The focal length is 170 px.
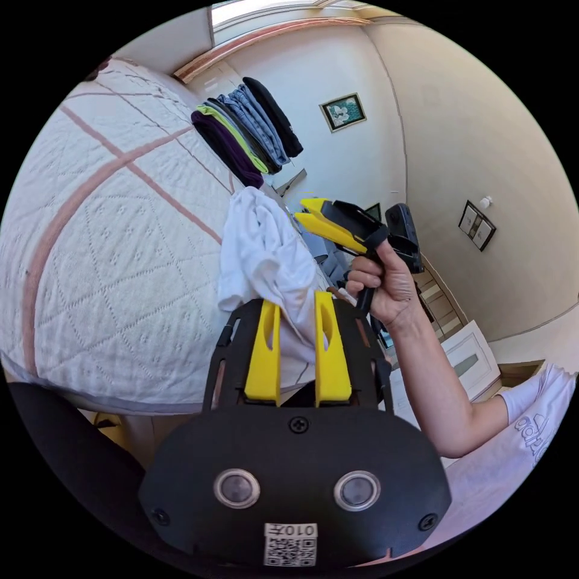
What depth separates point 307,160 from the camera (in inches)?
75.75

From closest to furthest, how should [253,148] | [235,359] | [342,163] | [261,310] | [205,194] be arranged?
[235,359] → [261,310] → [205,194] → [253,148] → [342,163]

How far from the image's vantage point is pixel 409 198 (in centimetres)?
270.0

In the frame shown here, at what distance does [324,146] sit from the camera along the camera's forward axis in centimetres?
178.1

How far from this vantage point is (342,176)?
2.216 m

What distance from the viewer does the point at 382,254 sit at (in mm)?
176

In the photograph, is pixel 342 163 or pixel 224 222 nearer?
pixel 224 222

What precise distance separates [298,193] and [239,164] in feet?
7.127

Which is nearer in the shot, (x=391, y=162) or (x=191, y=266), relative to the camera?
(x=191, y=266)

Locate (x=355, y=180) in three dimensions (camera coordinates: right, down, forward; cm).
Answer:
(105.9, -189.8, 231.1)

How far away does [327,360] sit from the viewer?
0.074 meters

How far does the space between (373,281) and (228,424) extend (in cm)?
20.7

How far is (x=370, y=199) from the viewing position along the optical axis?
2.688 m

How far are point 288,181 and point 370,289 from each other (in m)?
2.344

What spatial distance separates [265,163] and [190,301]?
62.1cm

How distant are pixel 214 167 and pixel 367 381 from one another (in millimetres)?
454

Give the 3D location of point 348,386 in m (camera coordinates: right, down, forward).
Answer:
(0.024, 0.039, 0.063)

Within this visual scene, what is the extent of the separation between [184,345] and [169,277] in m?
0.053

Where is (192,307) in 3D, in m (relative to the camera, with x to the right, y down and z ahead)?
(-0.078, 0.010, 0.119)

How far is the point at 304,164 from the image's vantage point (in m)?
1.958

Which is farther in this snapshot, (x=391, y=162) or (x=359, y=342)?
(x=391, y=162)

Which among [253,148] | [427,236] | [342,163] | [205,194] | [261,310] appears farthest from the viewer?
[427,236]

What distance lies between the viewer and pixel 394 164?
208.8 cm
